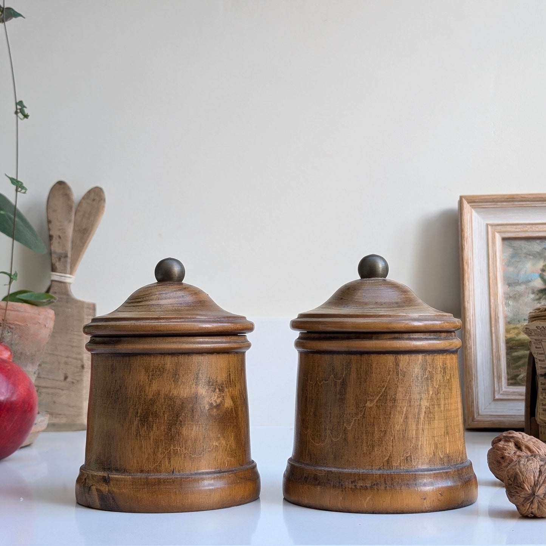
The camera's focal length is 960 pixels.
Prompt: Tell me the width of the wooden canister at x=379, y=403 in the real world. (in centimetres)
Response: 10.4

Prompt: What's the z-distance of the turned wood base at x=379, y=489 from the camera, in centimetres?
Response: 59.5

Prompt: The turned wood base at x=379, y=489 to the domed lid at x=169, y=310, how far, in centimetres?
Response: 17.6

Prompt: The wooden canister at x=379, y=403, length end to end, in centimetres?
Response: 16.2

